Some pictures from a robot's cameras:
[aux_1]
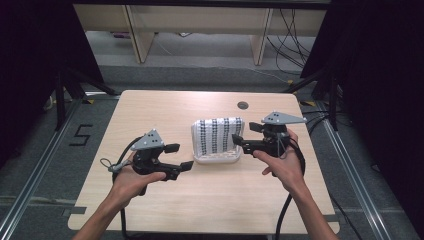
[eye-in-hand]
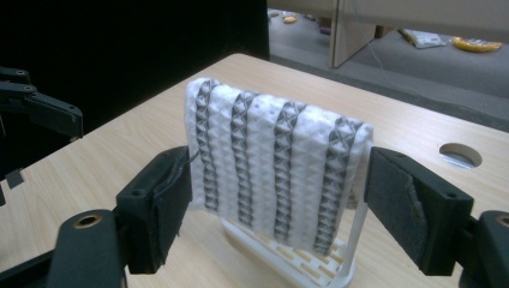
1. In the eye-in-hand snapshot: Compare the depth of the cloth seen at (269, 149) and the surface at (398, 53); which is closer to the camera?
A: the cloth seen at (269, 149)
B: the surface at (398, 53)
A
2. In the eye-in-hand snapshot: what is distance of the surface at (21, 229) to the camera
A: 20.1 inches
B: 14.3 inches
B
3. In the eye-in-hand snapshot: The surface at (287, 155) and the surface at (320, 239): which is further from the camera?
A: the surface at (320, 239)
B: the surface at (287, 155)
A
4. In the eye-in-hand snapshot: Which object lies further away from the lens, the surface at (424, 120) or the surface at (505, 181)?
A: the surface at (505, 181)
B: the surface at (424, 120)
B
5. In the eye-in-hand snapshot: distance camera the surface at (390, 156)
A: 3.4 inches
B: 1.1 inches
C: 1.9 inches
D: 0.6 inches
A
